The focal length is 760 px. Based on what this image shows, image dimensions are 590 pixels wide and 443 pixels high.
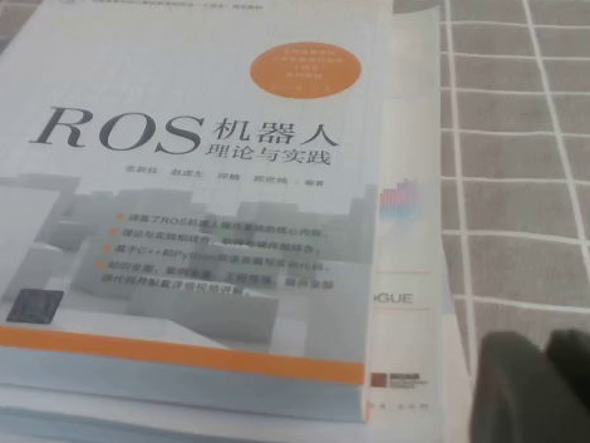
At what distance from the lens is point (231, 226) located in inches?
10.76

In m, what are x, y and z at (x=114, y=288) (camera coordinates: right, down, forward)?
(-0.060, 0.022, 0.249)

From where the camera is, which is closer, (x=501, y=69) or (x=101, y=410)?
(x=101, y=410)

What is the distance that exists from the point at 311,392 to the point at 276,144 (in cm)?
12.0

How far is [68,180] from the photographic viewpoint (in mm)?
293

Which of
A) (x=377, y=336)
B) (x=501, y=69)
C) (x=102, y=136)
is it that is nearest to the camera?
(x=377, y=336)

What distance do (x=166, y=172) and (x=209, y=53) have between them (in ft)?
0.311

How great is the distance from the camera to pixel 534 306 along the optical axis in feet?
0.970

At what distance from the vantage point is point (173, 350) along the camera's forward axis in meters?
0.229

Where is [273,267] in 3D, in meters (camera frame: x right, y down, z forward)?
(-0.007, 0.016, 0.257)

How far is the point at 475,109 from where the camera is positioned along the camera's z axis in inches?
15.76

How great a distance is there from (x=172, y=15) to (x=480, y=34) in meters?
0.183

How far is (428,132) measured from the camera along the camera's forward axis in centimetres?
35.4

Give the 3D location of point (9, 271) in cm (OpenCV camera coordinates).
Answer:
(-9.8, 1.7, 25.4)

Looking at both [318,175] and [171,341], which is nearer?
[171,341]

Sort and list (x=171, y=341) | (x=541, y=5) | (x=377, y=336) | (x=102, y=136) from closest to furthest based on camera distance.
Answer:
(x=171, y=341) < (x=377, y=336) < (x=102, y=136) < (x=541, y=5)

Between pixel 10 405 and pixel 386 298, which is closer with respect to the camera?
pixel 10 405

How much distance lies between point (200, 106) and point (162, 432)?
0.154 meters

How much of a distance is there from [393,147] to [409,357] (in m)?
0.120

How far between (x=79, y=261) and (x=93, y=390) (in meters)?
0.047

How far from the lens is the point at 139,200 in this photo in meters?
0.284

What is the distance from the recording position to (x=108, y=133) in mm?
317

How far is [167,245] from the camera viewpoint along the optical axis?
0.265m
